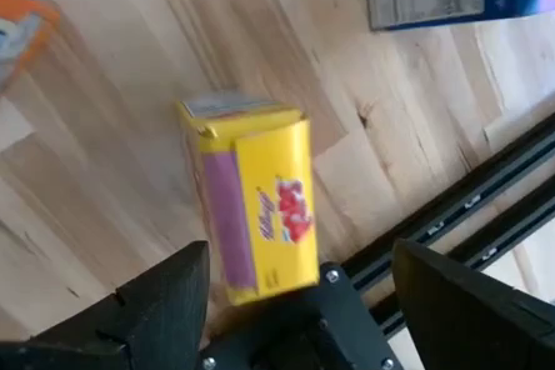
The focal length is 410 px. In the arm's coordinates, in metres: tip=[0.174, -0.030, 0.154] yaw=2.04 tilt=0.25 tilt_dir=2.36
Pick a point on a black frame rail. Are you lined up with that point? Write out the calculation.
Black frame rail: pixel (525, 208)
Where the gripper would land: (271, 207)
Offset right in the image ≈ 0.252 m
Offset up in the image ≈ -0.062 m
Image right, in the arm's axes = (cos(yaw), sin(yaw)) = (cos(2.04), sin(2.04)) = (-0.452, 0.892)
Image up, in the arm's axes = (-sin(yaw), cos(yaw)) = (-0.892, -0.452)
Move = offset right × image right + offset up × image up = 0.252 × (-0.452, 0.892) + (-0.062) × (-0.892, -0.452) = (-0.059, 0.253) m
New position = tip + move = (0.174, -0.030) + (-0.059, 0.253) = (0.115, 0.223) m
Length of the move = √((-0.059)² + 0.253²) = 0.260 m
Lined up (within 0.02 m)? 0.260 ≥ 0.02, so no
